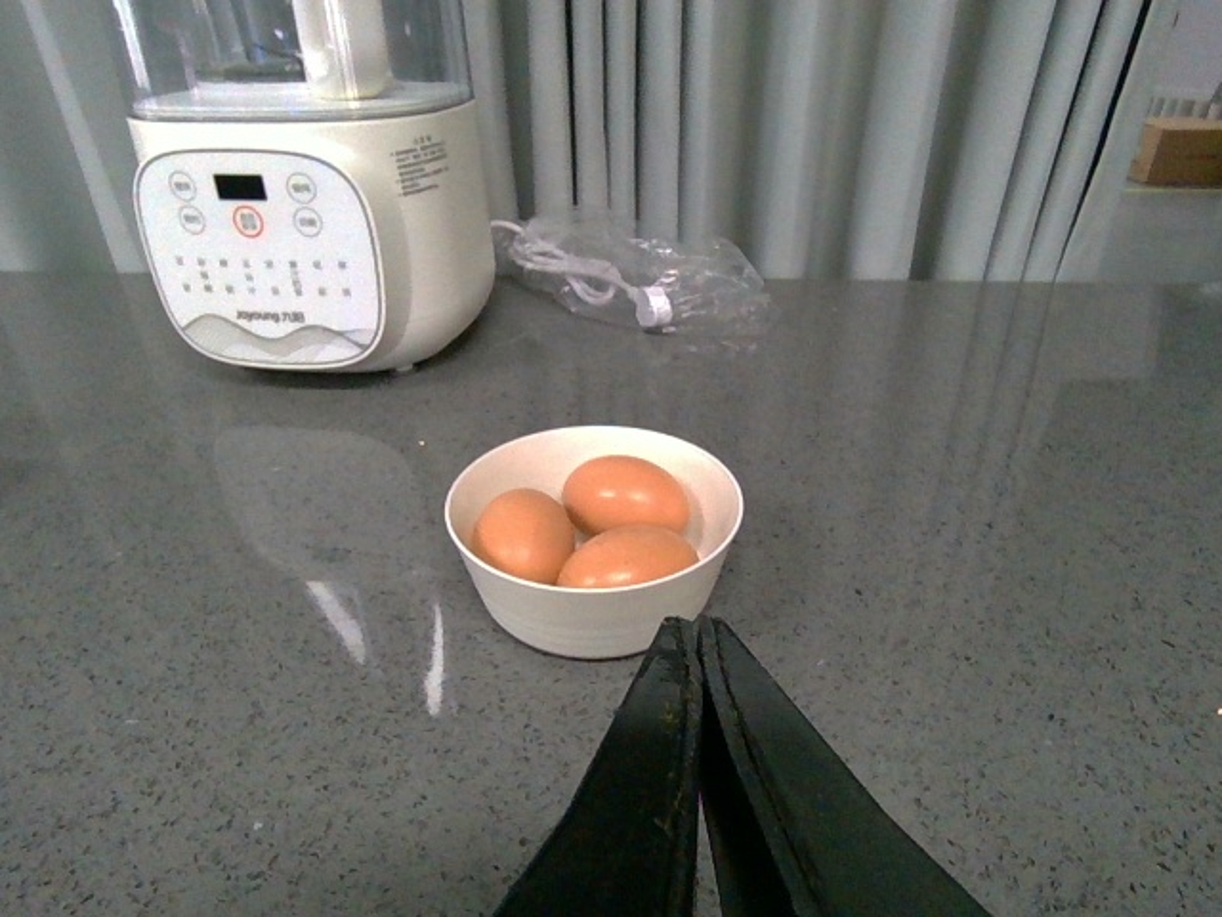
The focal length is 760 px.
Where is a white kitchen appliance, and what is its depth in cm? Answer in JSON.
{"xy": [312, 209], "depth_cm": 43.5}
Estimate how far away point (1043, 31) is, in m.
0.599
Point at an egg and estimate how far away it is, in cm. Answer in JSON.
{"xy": [631, 554], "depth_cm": 27.9}
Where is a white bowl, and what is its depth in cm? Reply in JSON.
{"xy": [566, 621], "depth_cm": 27.1}
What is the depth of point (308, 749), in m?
0.258
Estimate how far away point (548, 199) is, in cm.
69.8
